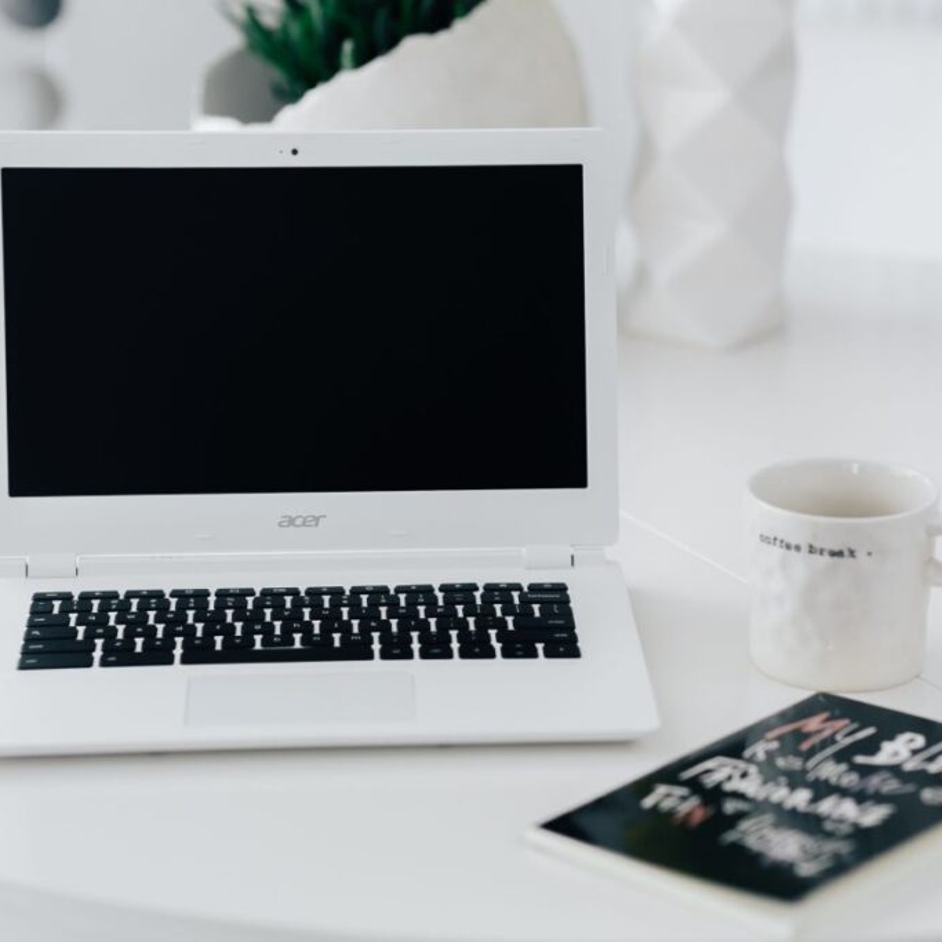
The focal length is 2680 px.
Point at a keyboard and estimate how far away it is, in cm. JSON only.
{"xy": [298, 625], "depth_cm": 131.5}
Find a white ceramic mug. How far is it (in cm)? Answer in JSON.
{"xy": [848, 570], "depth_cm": 126.2}
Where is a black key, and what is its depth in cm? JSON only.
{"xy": [276, 655], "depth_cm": 128.5}
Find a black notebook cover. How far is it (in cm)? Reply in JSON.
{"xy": [800, 796], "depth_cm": 116.2}
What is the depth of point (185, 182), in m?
1.387
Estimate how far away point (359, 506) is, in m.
1.388
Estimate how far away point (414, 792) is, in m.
1.192
